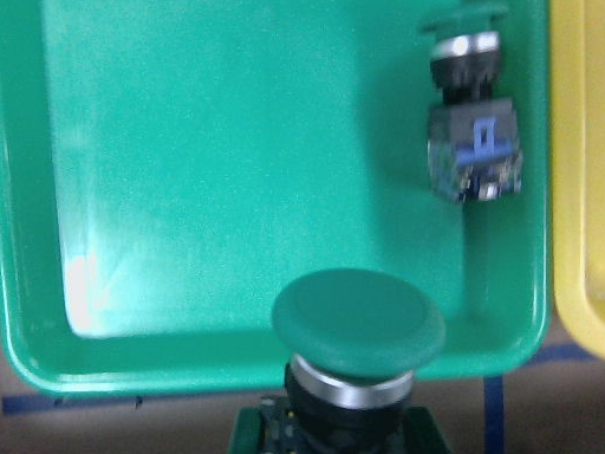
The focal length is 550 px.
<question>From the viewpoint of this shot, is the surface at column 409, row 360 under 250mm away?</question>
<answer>Yes.</answer>
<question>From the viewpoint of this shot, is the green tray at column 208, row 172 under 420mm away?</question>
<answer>Yes.</answer>
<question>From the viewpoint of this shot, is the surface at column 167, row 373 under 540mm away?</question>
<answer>Yes.</answer>
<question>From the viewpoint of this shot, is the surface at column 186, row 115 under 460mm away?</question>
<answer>Yes.</answer>
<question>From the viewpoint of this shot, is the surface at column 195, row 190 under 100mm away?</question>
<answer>No.</answer>
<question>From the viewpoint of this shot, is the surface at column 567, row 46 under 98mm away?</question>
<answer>No.</answer>
